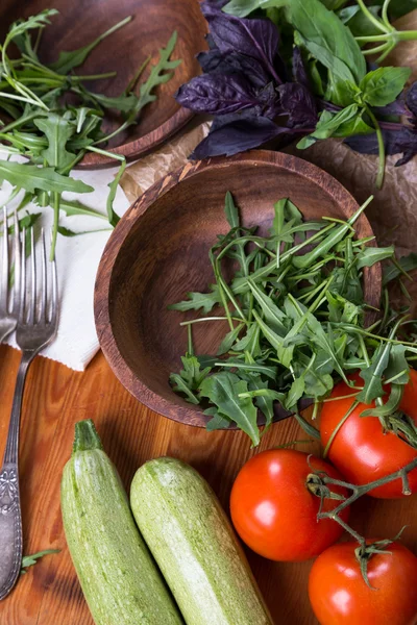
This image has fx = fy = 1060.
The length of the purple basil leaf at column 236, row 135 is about 5.9 centimeters.
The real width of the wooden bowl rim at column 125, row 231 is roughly 16.3 centimeters.
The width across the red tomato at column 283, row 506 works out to 6.7 centimeters.
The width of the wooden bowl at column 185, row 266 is 17.0 centimeters.
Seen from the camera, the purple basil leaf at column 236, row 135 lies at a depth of 63.7 centimeters.
